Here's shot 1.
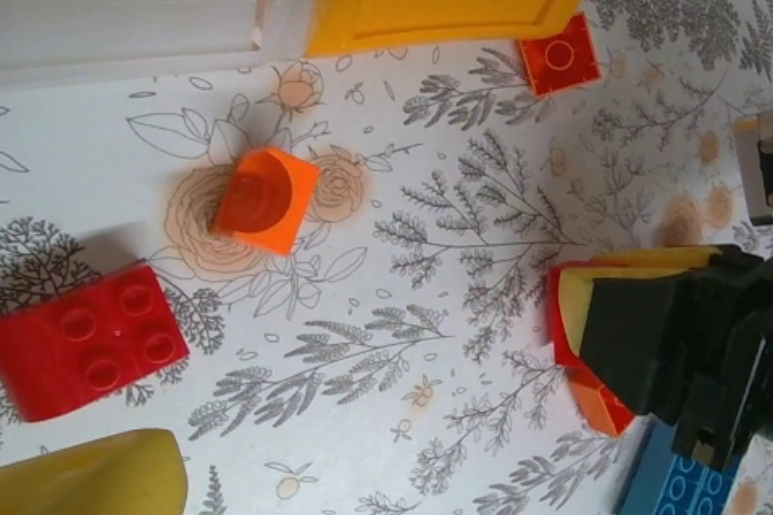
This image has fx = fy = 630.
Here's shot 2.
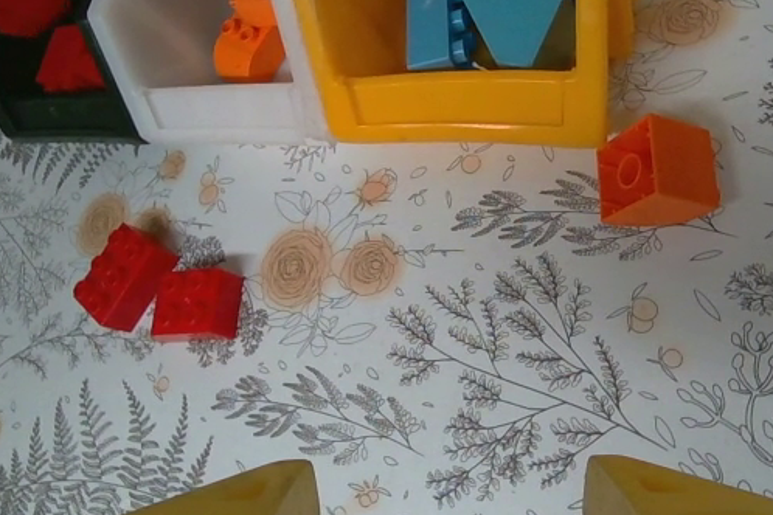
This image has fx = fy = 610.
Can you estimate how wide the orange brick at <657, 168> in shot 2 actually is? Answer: Around 0.042 m
